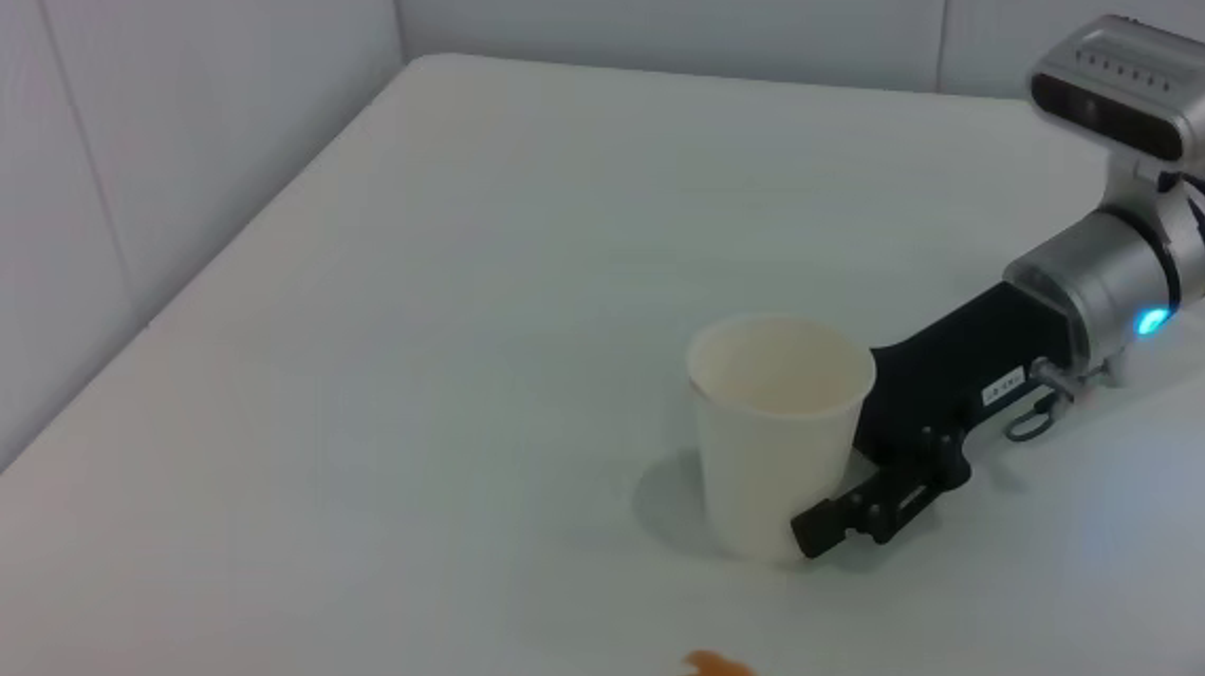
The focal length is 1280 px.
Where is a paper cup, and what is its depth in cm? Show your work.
Location: (783, 383)
Edges: (723, 545), (796, 320)
Size in pixels = √((796 − 723)² + (545 − 320)²) = 237 px
True size ≈ 9.7 cm
Distance from the camera = focal length × true size / size in pixels = 1280 × 9.7 / 237 = 52.4 cm
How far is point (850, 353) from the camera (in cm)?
50.0
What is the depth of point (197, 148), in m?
0.699
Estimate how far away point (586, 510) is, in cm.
55.2
